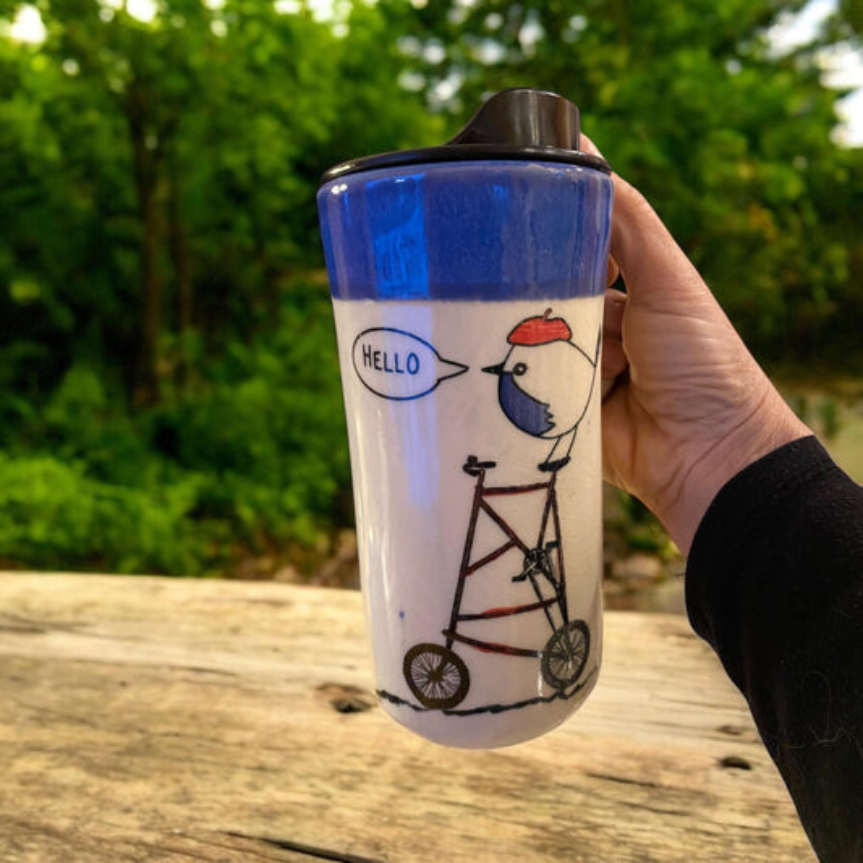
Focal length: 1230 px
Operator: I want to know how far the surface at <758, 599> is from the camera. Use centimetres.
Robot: 39.4 cm
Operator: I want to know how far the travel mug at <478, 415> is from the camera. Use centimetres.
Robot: 36.7 cm
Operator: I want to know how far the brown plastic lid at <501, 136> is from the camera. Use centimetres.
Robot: 36.2 cm
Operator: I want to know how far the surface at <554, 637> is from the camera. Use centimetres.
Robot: 39.1 cm
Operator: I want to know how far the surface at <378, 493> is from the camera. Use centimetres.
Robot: 38.8 cm
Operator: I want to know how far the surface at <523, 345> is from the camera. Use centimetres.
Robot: 36.5 cm
